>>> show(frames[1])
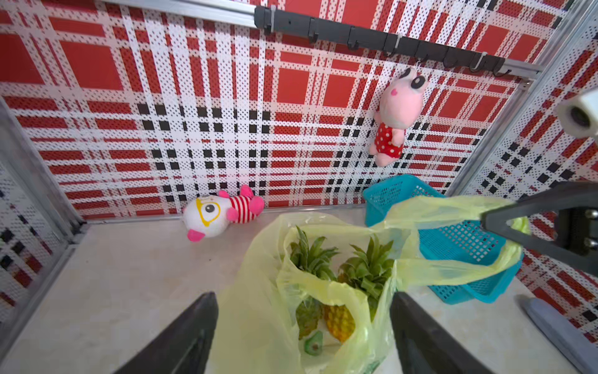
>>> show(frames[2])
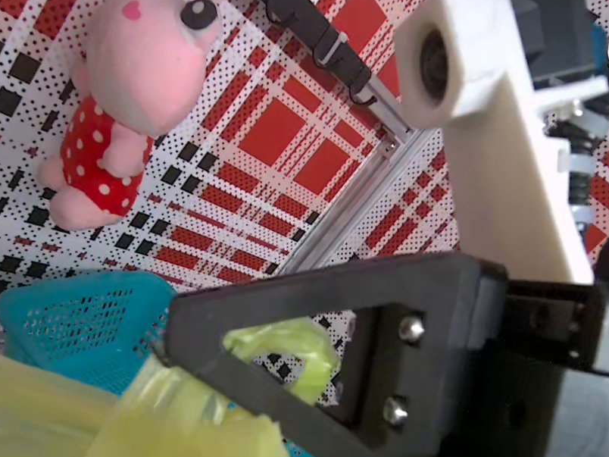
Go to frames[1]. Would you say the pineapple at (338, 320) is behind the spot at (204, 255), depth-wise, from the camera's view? no
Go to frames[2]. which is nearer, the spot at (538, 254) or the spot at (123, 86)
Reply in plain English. The spot at (538, 254) is nearer.
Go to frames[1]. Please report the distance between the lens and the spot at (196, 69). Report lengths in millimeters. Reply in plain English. Somewhere near 411 mm.
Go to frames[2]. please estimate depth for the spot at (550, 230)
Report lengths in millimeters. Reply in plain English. It's 140 mm away.
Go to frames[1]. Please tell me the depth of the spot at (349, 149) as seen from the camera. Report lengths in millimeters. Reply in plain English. Estimated at 633 mm.
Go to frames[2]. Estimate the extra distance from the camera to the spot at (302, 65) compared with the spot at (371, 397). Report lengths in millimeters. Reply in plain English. About 467 mm.
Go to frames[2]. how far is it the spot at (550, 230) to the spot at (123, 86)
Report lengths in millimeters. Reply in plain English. That's roughly 329 mm.
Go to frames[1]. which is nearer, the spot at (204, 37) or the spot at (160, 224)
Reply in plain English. The spot at (204, 37) is closer.
